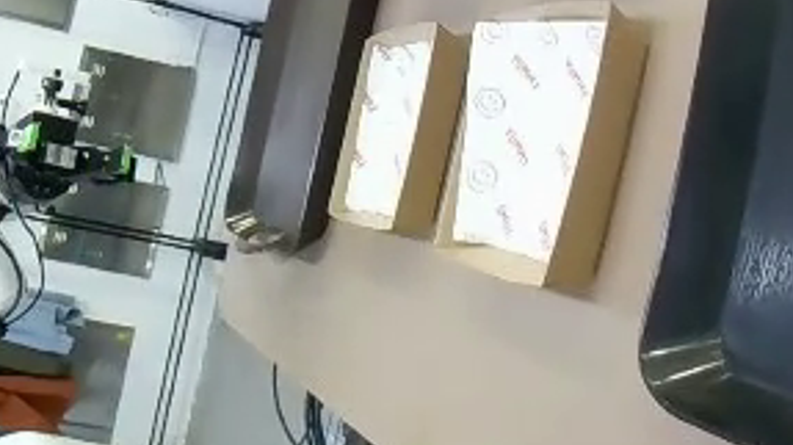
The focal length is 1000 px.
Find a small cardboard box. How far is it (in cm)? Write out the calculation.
Location: (413, 139)
Endpoints: (379, 227), (424, 25)
Apparent size = sqrt((424 - 379)**2 + (227 - 25)**2) = 207 px
Real size ~ 14.6 cm
Depth = focal length * real size / apparent size = 1000 * 14.6 / 207 = 70.5 cm
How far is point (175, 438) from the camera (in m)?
4.381
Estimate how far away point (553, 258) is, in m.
0.471
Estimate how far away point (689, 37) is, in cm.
43.0
